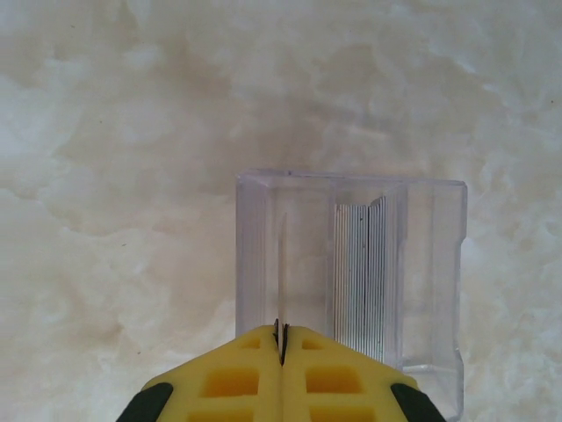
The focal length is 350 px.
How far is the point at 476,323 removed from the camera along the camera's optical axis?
20.2 centimetres

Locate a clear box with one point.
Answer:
(351, 265)

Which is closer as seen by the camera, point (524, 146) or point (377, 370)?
point (377, 370)

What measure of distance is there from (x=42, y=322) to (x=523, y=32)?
304mm

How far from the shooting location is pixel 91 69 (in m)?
0.156

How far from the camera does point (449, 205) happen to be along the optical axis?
0.197 metres

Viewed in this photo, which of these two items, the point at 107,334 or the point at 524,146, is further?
the point at 524,146

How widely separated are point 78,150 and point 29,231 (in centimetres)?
4.2

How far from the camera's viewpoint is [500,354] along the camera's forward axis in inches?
8.08

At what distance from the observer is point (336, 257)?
183mm

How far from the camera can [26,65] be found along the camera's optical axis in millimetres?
151

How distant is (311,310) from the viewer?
18.2cm

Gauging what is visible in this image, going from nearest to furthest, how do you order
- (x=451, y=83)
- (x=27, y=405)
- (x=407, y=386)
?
(x=407, y=386), (x=27, y=405), (x=451, y=83)

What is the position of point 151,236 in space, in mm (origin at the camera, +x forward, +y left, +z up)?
(163, 61, -10)

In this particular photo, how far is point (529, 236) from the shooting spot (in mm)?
209

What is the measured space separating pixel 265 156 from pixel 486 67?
0.144m

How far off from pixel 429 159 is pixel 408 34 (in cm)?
7.0

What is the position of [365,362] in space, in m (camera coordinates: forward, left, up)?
(0.070, -0.017, -0.030)
